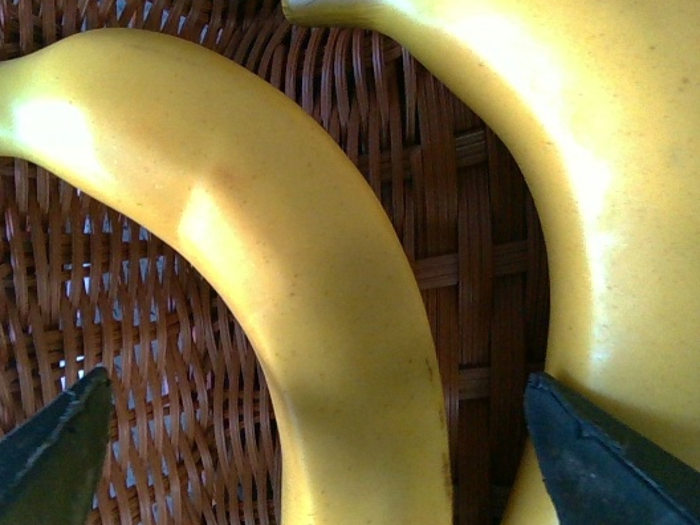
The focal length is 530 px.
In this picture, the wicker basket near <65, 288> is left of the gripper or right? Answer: left
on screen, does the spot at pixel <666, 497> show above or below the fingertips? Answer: below
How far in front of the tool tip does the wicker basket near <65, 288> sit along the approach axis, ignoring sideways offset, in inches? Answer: 1.5
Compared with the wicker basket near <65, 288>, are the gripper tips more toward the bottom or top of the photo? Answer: bottom
